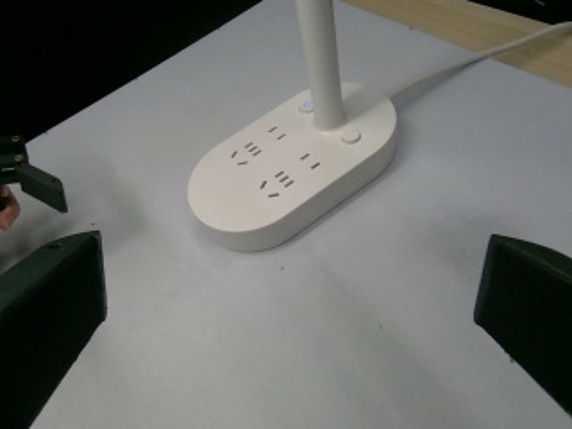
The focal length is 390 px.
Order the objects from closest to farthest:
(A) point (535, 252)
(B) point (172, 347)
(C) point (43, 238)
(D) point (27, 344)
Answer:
1. (D) point (27, 344)
2. (A) point (535, 252)
3. (B) point (172, 347)
4. (C) point (43, 238)

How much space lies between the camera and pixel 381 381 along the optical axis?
0.744ft

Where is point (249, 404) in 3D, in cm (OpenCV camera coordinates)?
(-2.2, 11.5, 23.1)

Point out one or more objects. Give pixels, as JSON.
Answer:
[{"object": "white cord", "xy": [478, 56]}]

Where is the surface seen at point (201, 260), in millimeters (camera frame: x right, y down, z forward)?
(-66, 35, 297)

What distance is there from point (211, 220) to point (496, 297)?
0.704 ft

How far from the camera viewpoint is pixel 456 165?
0.30m

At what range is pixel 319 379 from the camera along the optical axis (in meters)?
0.23

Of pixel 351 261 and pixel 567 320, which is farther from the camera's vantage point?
pixel 351 261

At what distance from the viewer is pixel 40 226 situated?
35.3 centimetres

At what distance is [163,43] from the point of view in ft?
1.72

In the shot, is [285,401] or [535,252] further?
[285,401]

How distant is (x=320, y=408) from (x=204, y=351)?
0.08m

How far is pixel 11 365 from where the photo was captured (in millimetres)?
58

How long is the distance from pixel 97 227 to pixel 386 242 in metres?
0.25

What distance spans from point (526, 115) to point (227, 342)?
11.16 inches

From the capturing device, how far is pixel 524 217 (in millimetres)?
269

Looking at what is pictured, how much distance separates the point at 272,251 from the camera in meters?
0.29
